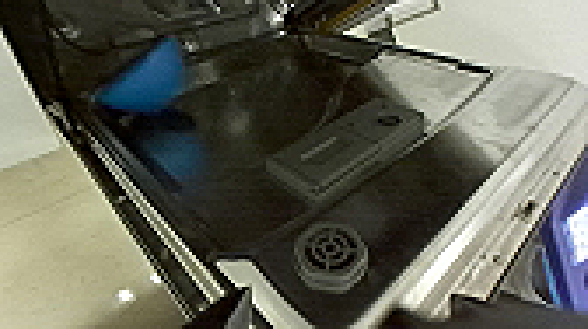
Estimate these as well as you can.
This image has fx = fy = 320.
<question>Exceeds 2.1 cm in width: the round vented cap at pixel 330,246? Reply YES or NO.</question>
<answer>YES.</answer>
